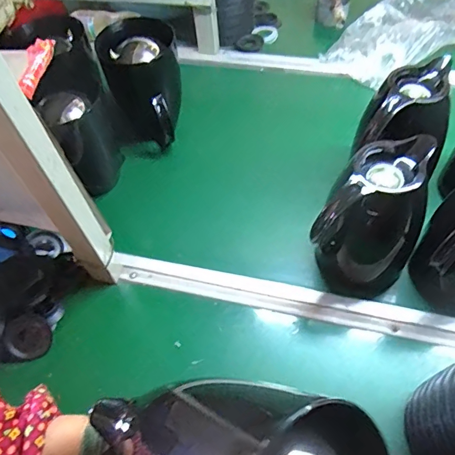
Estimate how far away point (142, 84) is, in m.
0.682
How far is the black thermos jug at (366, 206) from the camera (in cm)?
53.9
